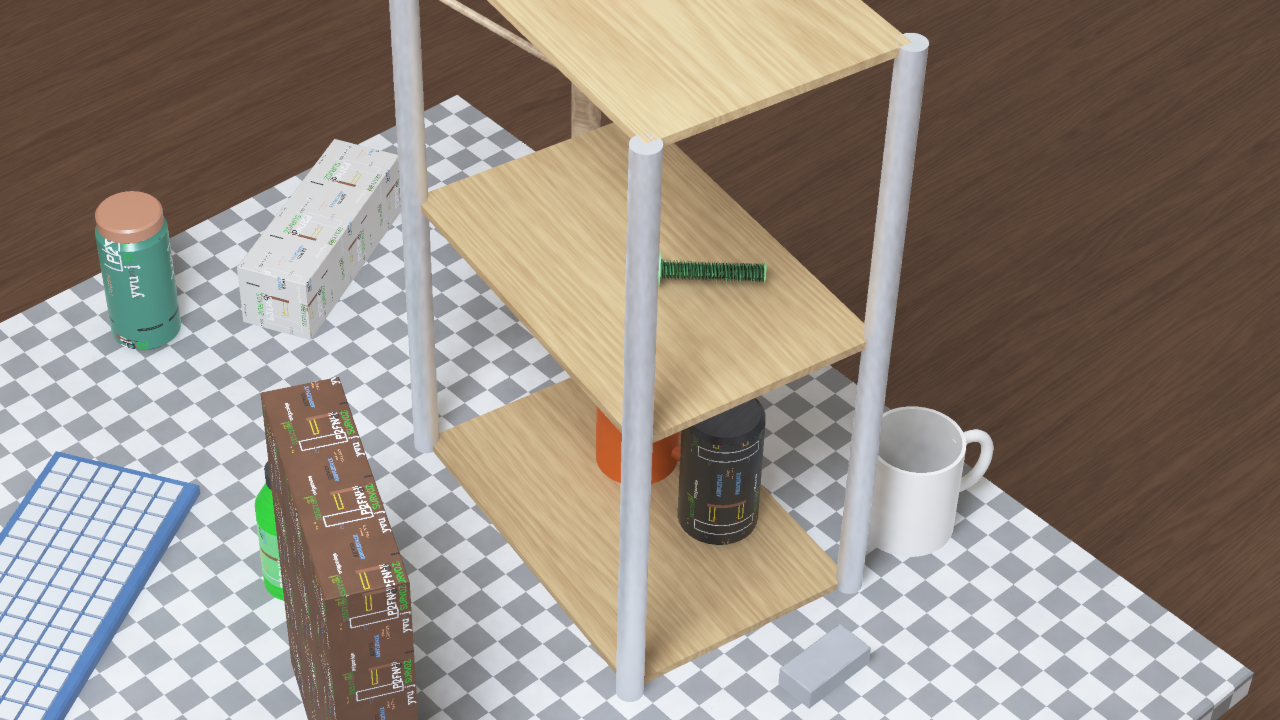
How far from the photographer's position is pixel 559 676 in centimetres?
190.4

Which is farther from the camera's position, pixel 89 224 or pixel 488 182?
pixel 89 224

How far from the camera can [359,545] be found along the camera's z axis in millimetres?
1607

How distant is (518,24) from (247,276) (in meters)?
0.61

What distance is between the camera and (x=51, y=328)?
218.4 cm

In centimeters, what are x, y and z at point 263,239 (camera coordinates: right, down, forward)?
(-33.3, -10.7, 217.8)

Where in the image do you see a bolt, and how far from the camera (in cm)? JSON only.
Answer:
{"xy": [712, 270], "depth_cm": 182.2}

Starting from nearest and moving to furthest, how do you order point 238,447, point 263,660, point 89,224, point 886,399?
point 263,660
point 238,447
point 886,399
point 89,224

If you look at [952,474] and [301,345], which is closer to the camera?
[952,474]

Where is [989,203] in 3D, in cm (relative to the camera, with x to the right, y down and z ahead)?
(47.4, -21.2, 333.8)

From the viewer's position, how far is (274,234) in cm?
218.4

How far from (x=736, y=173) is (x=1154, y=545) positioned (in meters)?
0.83

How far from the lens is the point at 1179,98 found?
3.52 meters

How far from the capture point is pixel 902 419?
2003 millimetres

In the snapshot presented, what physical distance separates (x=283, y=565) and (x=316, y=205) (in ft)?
1.65

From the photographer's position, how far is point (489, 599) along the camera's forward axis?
1.96 meters

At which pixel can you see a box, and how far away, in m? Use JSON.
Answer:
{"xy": [320, 239], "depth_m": 2.180}

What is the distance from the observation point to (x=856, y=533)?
1.93 m

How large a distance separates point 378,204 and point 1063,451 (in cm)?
108.4
